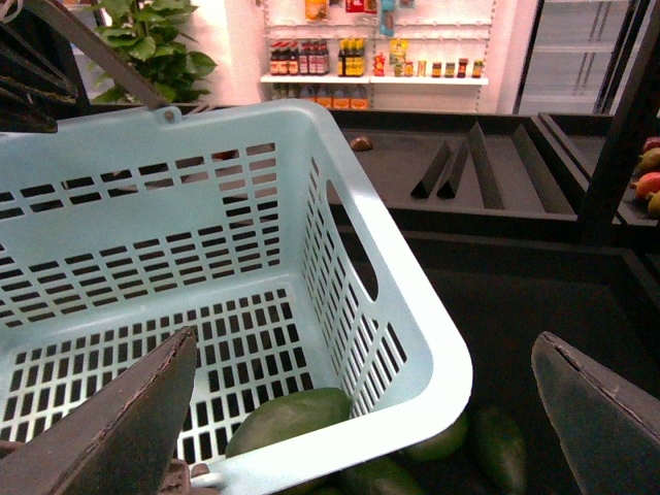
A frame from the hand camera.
- How far are the tips of the gripper jaws from the basket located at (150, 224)? No need to be exact.
- Around 32 cm.
